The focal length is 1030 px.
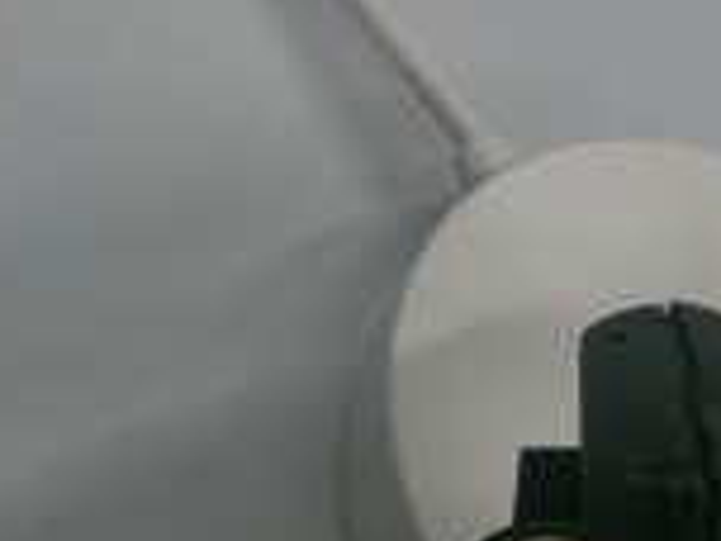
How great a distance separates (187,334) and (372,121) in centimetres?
5.5

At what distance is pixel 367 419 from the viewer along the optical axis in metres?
0.14

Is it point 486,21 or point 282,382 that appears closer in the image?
point 282,382

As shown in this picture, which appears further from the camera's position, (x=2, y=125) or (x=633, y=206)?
(x=2, y=125)

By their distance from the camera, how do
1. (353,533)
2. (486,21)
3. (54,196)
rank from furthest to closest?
1. (486,21)
2. (54,196)
3. (353,533)

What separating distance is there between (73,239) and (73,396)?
26 millimetres

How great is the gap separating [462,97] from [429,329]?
0.06m

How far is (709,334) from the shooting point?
9.5 centimetres

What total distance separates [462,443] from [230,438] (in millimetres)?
40

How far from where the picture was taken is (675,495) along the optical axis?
0.241 feet

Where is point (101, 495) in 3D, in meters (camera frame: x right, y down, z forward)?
(-0.034, 0.031, 0.146)

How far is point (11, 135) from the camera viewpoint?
0.569 ft

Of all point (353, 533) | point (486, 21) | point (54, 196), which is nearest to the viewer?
point (353, 533)

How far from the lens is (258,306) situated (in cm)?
16.7

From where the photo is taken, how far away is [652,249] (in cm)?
15.1

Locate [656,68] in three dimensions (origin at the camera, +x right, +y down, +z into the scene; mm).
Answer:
(64, -44, 217)

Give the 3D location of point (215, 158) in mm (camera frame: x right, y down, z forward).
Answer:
(-23, -18, 180)

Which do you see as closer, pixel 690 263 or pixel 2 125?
pixel 690 263

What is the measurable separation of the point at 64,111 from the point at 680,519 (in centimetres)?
13.3

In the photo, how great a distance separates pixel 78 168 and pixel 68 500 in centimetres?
5.4

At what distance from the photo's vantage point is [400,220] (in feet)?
0.59

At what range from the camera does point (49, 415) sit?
0.496ft

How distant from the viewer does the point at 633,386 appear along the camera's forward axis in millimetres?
89
